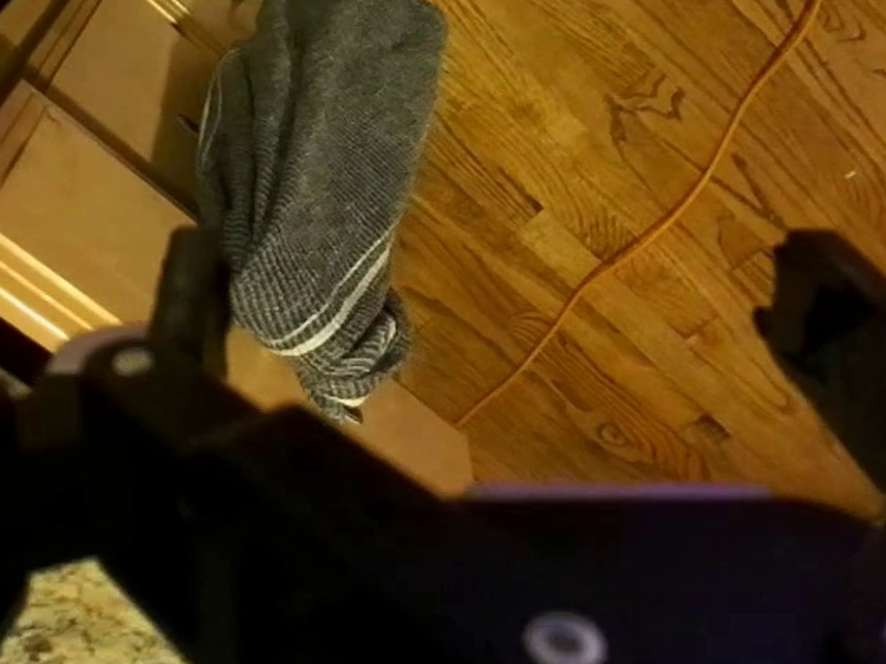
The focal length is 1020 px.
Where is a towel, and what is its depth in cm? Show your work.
Location: (320, 155)
Endpoints: (199, 168), (410, 193)
Size in pixels = sqrt((410 - 199)**2 + (193 - 168)**2) = 212 px
Real size ~ 12.2 cm
Distance from the camera = focal length * real size / size in pixels = 1020 * 12.2 / 212 = 58.7 cm
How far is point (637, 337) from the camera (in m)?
1.48
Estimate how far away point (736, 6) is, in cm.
123.8
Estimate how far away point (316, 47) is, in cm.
66.1
